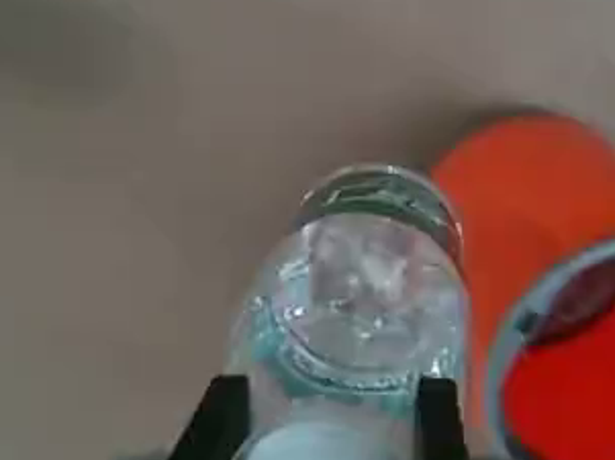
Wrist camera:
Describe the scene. A clear, shiny bottle-like object sits between two black gripper fingers at the bottom of the view. To its right are an orange rounded object and a bright red one with a pale, curved rim. The background is a plain, blurry grey-brown surface.
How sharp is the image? Blurry and low resolution
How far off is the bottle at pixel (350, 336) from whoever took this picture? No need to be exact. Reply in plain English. That's 171 mm.
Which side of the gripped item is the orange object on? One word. Right
